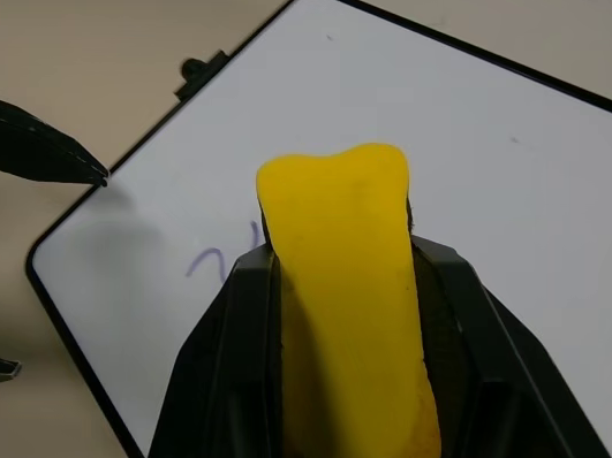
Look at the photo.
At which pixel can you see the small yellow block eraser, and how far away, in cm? (348, 320), 8.7 cm
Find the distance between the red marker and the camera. I'd need a view that shows the red marker, and this one doesn't.
